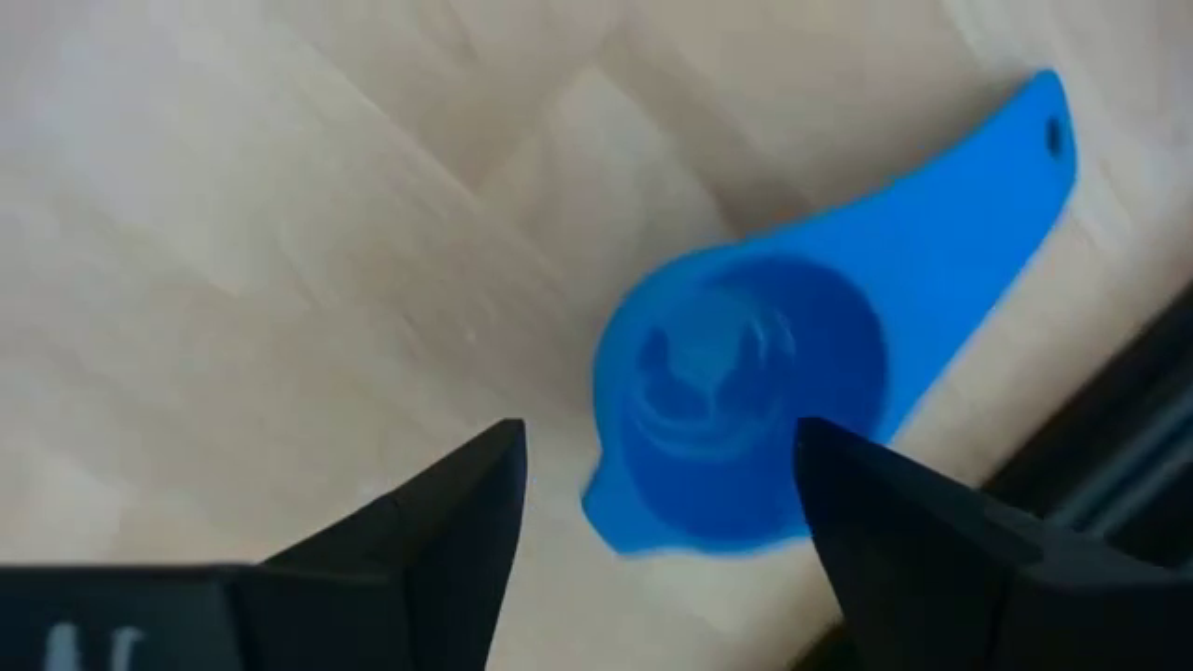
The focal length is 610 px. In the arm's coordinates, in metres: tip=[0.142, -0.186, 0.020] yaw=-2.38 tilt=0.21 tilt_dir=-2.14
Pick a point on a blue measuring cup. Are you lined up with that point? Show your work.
Blue measuring cup: at (748, 390)
Going straight down, the gripper lands at: (627, 392)
Offset right in the image ≈ 0.029 m
Offset up in the image ≈ -0.001 m
Image right, in the arm's axes = (cos(yaw), sin(yaw)) = (cos(-2.38), sin(-2.38)) = (-0.724, -0.690)
Image up, in the arm's axes = (-sin(yaw), cos(yaw)) = (0.690, -0.724)
Move = offset right * image right + offset up * image up = 0.029 * (-0.724, -0.690) + (-0.001) * (0.690, -0.724) = (-0.022, -0.019) m
Goal = tip + move = (0.142, -0.186) + (-0.022, -0.019) = (0.120, -0.205) m
Length of the move = sqrt((-0.022)^2 + (-0.019)^2) = 0.029 m
Lined up (within 0.02 m)? 0.029 >= 0.02, so no
